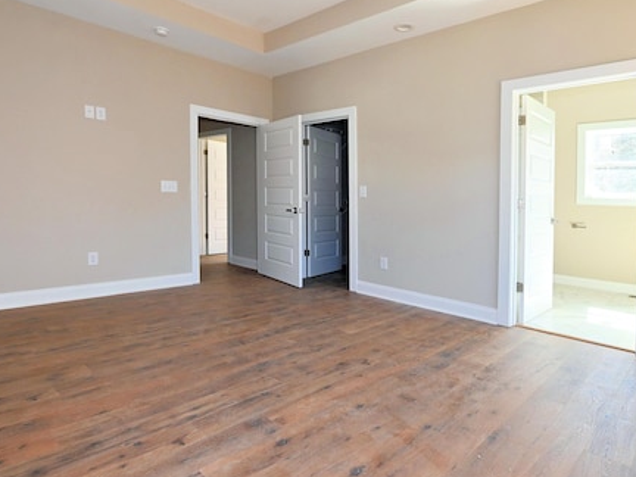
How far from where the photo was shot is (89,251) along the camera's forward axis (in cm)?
449

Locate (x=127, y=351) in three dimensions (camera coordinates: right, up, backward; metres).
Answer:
(-1.33, -0.79, -3.01)

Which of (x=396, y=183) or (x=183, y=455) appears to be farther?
(x=396, y=183)

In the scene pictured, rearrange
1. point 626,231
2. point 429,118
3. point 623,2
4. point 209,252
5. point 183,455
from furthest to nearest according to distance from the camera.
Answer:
point 209,252 → point 626,231 → point 429,118 → point 623,2 → point 183,455

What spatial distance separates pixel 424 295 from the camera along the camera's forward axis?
13.6 feet

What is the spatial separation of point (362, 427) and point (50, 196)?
3827mm

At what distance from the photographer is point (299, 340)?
3200 mm

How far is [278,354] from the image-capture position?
294cm

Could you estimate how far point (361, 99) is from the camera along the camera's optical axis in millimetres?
4581

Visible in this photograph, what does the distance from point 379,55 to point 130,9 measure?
242cm

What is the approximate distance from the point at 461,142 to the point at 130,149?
3526 mm

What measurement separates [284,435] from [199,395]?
64cm

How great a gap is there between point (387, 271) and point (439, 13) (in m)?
2.54

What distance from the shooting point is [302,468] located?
1.70 metres

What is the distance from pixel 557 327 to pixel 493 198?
4.12ft

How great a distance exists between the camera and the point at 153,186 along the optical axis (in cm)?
489

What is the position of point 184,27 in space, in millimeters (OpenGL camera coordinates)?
(-1315, 2113, -4198)

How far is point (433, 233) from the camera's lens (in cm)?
403

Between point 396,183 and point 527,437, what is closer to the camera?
point 527,437

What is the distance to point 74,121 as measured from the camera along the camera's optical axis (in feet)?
14.2

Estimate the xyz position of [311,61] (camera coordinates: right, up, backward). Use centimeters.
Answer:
(-6, 215, -499)

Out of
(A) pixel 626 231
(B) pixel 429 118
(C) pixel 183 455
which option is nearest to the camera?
(C) pixel 183 455

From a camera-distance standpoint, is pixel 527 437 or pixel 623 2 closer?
pixel 527 437
